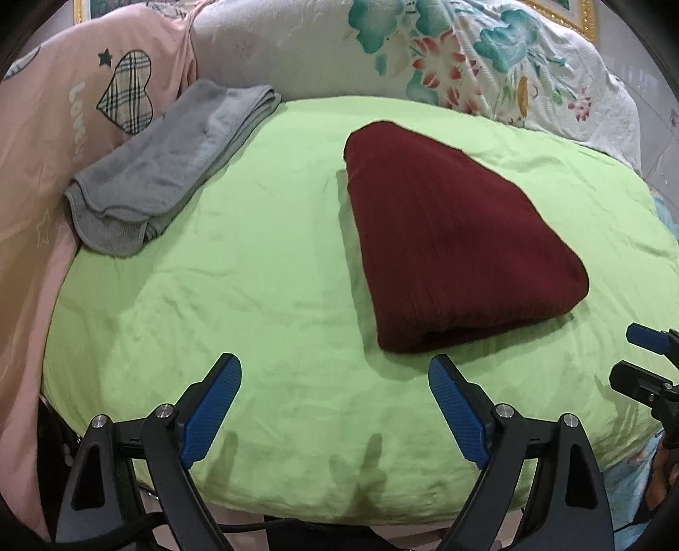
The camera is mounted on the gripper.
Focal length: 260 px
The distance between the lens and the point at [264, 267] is 25.1 cm.
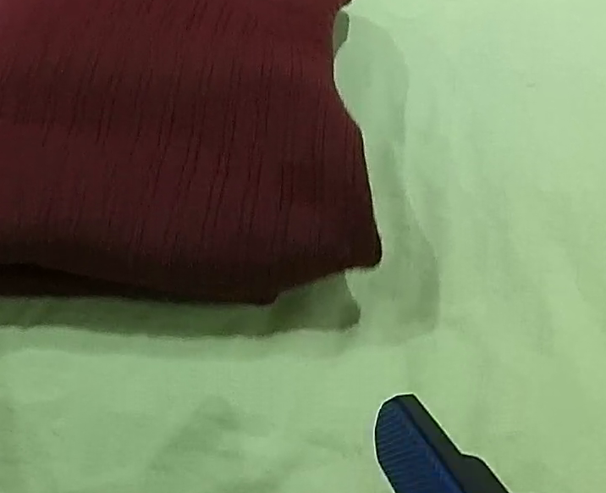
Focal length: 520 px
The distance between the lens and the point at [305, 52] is 22.2 cm.
